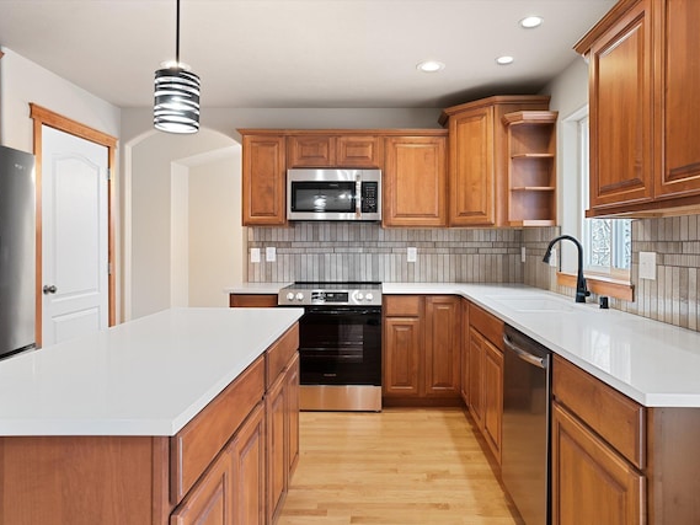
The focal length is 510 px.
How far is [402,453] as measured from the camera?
300 cm

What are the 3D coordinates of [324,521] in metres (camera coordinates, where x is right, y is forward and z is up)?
(-0.11, 2.25, -1.15)

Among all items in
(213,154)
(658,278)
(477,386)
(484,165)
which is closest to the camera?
(658,278)

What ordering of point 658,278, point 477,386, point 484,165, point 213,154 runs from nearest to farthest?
1. point 658,278
2. point 477,386
3. point 484,165
4. point 213,154

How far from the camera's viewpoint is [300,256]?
4.51 meters

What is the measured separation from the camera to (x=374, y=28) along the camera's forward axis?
285cm

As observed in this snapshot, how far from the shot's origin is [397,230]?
4453 mm

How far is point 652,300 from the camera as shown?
2.24 m

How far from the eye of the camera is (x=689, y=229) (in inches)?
77.4

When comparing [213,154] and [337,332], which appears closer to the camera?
[337,332]

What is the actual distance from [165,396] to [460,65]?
303 centimetres

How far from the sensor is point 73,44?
320cm

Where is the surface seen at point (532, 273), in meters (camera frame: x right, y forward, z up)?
(1.48, 4.07, -0.09)

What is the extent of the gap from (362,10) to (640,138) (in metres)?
1.57

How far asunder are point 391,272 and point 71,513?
3.61 metres

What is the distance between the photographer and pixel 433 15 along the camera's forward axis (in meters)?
2.68

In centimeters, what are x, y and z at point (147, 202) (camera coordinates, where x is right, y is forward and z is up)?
(-224, 569, 67)

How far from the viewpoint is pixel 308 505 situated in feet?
7.85

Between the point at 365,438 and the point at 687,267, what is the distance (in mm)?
2095

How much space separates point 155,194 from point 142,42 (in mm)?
2796

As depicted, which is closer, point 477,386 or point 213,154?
point 477,386

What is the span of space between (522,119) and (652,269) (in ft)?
5.58

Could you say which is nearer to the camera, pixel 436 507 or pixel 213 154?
pixel 436 507
